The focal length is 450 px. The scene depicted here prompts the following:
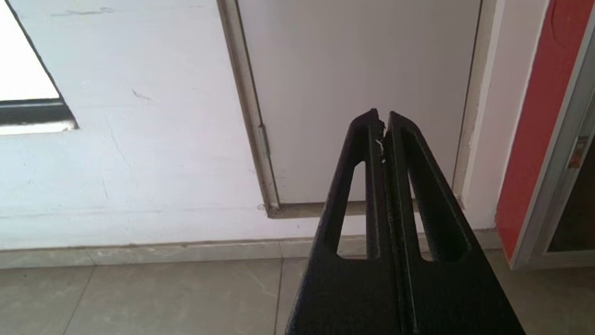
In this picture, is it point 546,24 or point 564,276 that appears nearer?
point 546,24

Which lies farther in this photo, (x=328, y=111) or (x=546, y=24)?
(x=328, y=111)

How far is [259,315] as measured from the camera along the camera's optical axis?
1.310 m

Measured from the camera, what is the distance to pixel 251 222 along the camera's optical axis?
1374 millimetres

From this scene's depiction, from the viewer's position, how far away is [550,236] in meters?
1.020

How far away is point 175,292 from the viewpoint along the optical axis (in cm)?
140.7

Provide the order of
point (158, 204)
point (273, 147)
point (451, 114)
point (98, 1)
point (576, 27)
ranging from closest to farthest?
point (576, 27) < point (98, 1) < point (451, 114) < point (273, 147) < point (158, 204)

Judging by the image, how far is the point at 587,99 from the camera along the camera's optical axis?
0.748m

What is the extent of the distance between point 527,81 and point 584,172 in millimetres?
232

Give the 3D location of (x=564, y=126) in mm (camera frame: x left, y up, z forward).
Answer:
(-511, 79, 794)

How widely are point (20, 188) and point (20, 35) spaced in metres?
0.485

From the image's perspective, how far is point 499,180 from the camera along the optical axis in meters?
1.152

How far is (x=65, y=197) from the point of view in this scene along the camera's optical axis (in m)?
1.359

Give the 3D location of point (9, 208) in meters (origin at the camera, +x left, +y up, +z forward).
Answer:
(0.849, -0.118, 1.413)

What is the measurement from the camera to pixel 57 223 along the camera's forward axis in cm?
144.9

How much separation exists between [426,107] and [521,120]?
22.3cm

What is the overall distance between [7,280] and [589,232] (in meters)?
1.747

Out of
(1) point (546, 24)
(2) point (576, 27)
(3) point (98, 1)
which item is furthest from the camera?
(3) point (98, 1)

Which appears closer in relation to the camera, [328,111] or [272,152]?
[328,111]

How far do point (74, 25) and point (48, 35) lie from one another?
0.072 metres

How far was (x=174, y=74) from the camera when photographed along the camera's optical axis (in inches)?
40.45

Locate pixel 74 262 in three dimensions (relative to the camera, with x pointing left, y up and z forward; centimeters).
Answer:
(71.5, -30.6, 153.3)

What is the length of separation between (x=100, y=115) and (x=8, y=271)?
2.645 feet
